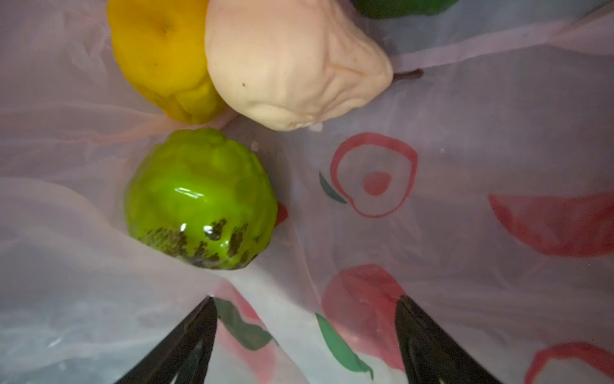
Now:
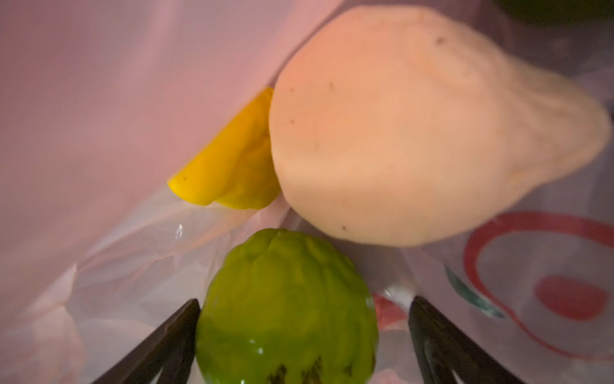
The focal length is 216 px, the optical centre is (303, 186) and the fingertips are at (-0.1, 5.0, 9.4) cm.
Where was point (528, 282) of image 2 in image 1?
[360, 176]
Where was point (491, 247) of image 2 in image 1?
[346, 157]
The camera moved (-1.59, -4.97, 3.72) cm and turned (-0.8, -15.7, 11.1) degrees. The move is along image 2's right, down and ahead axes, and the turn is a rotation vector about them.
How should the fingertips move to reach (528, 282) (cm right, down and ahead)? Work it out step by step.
In image 1: (360, 176)
Lens distortion: small
With the camera's turn undone = (360, 176) rotated by (0.8, 15.7, -11.1) degrees = (426, 153)
Parallax in y = 153 - 282 = -129 px
Pixels from centre = 153 - 186 = -33 px
Depth = (focal length · move down - pixels from centre · move ahead) / parallax = (216 · (-4.97) - (-33) · 3.72) / (-129) = (-1073.52 - (-122.76)) / (-129) = -950.76 / (-129) = 7.4 cm
Right of the camera ≈ 7.8 cm
Down from the camera ≈ 3.1 cm
Offset = (right, down, depth) - fingertips = (7.8, 3.1, 7.4) - (-0.1, 5.0, 9.4) = (7.9, -1.9, -2.0) cm
Between the fingers? no
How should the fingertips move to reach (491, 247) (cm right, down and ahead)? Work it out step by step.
In image 1: (346, 157)
Lens distortion: small
With the camera's turn undone = (346, 157) rotated by (0.8, 15.7, -11.1) degrees = (405, 136)
Parallax in y = 136 - 247 = -111 px
Pixels from centre = 136 - 186 = -50 px
Depth = (focal length · move down - pixels from centre · move ahead) / parallax = (216 · (-4.97) - (-50) · 3.72) / (-111) = (-1073.52 - (-186)) / (-111) = -887.52 / (-111) = 8.0 cm
Right of the camera ≈ 7.0 cm
Down from the camera ≈ 2.1 cm
Offset = (right, down, depth) - fingertips = (7.0, 2.1, 8.0) - (-0.1, 5.0, 9.4) = (7.1, -2.9, -1.4) cm
Between the fingers? no
